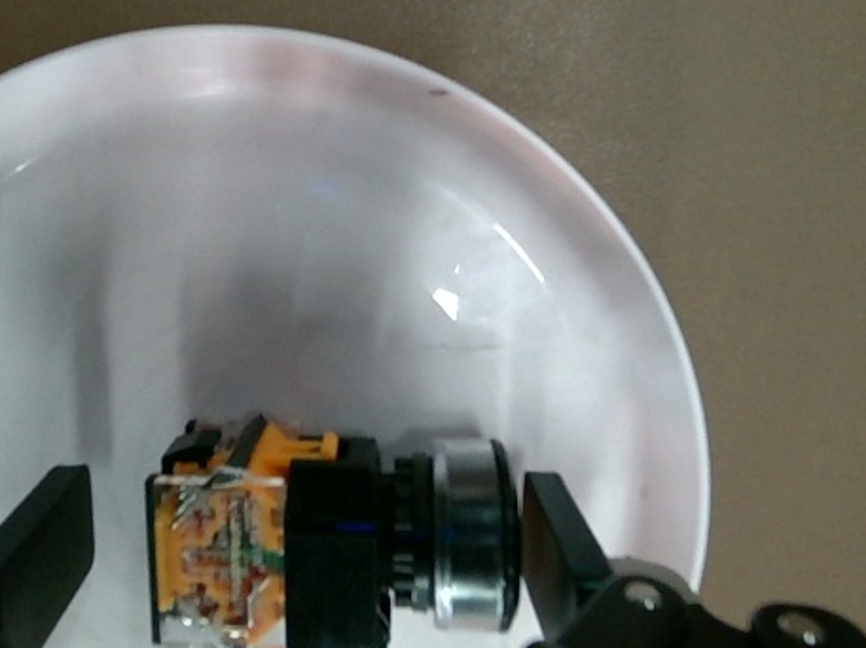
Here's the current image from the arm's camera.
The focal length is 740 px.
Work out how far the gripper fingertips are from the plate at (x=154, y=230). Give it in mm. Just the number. 68
